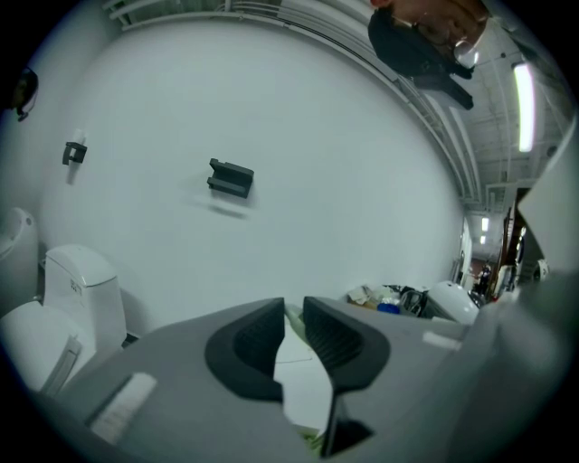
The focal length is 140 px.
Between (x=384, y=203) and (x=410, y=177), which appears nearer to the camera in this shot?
(x=384, y=203)

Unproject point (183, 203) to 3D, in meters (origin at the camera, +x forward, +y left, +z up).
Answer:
(0.493, 0.480, 0.125)

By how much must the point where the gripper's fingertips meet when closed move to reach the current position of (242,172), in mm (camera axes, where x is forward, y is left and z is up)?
(363, 201, 278)

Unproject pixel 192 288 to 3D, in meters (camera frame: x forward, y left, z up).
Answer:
(0.531, 0.478, -0.269)

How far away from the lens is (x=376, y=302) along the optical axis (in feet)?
2.129

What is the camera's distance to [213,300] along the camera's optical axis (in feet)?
1.857

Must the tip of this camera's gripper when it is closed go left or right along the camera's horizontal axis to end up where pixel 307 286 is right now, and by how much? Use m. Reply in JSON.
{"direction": "right", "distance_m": 0.068}

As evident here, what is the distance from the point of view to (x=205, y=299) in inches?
21.82

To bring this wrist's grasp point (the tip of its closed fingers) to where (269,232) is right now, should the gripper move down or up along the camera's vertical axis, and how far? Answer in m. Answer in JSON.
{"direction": "up", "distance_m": 0.047}

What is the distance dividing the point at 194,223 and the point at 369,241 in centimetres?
95.5

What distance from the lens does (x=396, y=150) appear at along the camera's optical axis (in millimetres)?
823

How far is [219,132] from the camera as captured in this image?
0.500 meters

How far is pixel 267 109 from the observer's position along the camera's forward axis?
1.794 feet

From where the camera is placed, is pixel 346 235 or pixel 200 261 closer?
pixel 200 261

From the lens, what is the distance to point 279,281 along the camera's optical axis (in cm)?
65.0

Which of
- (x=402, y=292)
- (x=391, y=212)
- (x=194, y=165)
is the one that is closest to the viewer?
(x=194, y=165)

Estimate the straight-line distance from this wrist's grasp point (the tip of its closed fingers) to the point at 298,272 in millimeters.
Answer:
587

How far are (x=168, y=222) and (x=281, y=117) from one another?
2.437 ft

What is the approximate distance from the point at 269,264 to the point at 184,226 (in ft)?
1.395

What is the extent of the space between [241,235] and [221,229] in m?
0.092

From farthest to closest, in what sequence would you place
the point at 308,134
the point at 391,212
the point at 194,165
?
the point at 391,212 → the point at 308,134 → the point at 194,165

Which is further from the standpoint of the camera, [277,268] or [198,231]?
[277,268]

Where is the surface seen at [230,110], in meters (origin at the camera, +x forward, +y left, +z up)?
(0.497, 0.305, 0.590)

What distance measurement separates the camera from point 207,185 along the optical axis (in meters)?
0.519

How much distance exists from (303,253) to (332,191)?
1.178ft

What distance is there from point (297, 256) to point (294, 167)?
1.422ft

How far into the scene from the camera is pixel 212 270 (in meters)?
0.555
